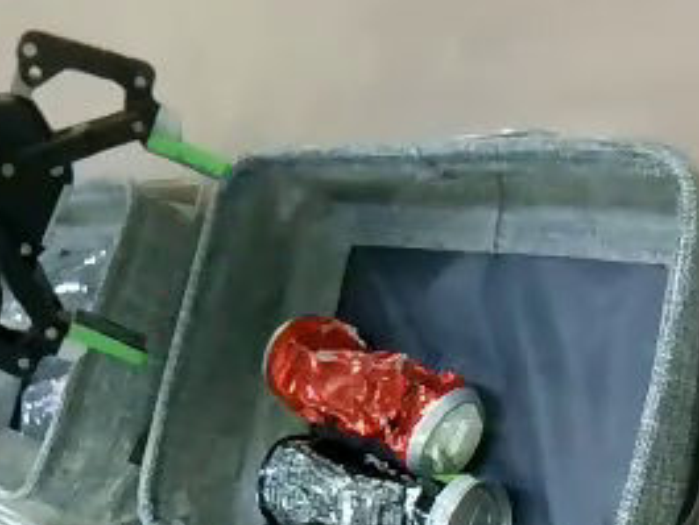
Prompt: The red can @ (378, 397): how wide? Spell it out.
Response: four centimetres

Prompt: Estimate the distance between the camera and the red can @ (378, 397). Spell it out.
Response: forty-seven centimetres

